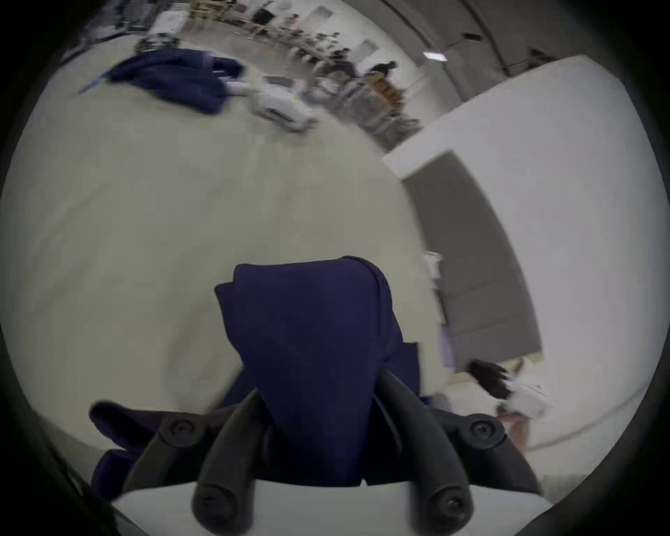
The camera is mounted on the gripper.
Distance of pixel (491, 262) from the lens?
639 millimetres
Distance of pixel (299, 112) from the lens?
409 millimetres
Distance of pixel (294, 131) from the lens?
482 millimetres
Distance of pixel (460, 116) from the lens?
976 millimetres
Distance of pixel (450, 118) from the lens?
1048 millimetres
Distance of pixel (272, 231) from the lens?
314 millimetres
